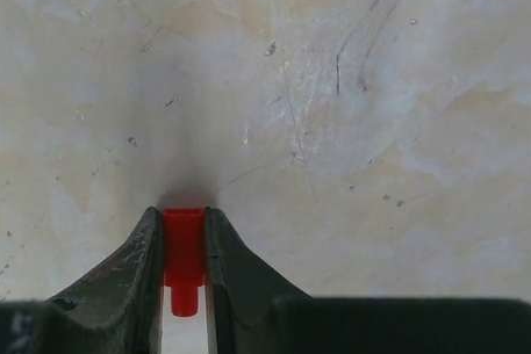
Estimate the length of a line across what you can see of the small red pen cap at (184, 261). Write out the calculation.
Actual span ≈ 3.3 cm
Opposite edges: (184, 208), (184, 317)
Span in pixels = 317 - 208 = 109 px
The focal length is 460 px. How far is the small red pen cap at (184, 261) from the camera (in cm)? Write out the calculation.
Distance = focal length * actual span / span in pixels = 460 * 3.3 / 109 = 13.9 cm
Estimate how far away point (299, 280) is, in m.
0.162
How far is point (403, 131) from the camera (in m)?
0.143
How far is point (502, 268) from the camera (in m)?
0.162
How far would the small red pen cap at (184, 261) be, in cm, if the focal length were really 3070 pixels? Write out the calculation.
Distance = focal length * actual span / span in pixels = 3070 * 3.3 / 109 = 92.9 cm
